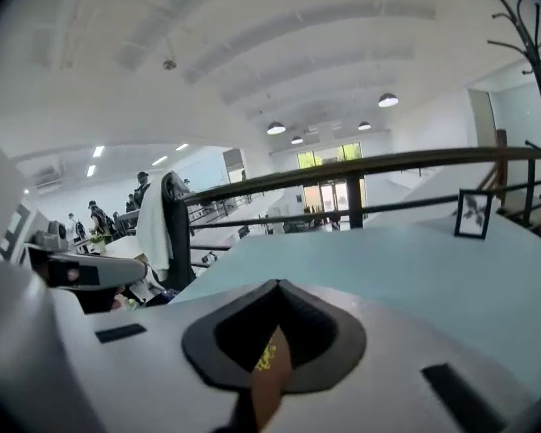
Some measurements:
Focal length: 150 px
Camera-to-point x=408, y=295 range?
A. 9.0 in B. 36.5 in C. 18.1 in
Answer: A
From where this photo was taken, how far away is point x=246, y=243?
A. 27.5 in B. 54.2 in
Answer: A
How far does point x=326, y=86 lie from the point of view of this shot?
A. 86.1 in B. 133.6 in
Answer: B
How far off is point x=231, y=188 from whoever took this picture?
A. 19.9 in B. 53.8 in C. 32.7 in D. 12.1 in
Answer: C
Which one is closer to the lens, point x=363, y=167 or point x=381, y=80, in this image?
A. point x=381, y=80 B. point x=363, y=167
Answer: B
